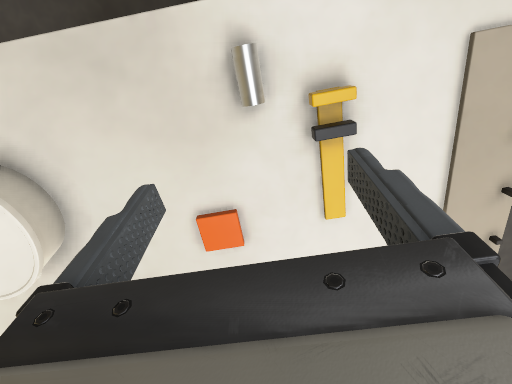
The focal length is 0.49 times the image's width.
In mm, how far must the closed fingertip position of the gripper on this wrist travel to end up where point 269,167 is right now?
203

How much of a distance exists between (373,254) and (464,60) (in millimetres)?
362

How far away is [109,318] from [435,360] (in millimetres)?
65

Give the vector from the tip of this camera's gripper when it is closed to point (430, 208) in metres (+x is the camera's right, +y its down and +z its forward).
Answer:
(0.063, 0.012, -0.063)

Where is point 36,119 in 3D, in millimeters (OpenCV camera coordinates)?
(-269, -89, 319)

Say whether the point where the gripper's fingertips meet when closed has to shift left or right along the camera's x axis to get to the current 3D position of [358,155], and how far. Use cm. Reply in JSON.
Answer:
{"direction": "right", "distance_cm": 5.6}

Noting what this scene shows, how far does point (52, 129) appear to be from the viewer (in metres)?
0.32

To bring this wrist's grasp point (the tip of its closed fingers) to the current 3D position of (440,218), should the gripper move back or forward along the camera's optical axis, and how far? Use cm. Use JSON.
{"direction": "back", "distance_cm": 6.8}

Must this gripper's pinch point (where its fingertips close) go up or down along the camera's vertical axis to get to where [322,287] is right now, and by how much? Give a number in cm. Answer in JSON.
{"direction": "down", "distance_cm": 2.7}

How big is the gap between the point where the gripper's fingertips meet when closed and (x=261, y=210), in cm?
23.1

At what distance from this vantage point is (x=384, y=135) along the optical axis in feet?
1.11

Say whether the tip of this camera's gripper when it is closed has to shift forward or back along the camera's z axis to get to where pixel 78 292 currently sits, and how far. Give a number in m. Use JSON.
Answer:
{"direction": "back", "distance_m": 0.083}

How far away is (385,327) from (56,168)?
0.42 meters

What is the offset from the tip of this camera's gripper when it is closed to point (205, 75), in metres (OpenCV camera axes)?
(-0.055, -0.129, 0.149)

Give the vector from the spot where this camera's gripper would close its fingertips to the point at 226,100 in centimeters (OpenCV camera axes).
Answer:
(-3.2, -10.5, 16.2)

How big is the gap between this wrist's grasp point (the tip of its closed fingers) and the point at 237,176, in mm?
206

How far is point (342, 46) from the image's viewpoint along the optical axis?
0.29 metres

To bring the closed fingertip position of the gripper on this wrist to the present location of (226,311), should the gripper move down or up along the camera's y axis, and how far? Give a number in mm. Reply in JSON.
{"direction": "down", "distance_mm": 32}

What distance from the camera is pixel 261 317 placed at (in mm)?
54

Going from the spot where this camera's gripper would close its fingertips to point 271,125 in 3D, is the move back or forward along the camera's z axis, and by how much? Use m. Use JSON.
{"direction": "forward", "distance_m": 0.176}
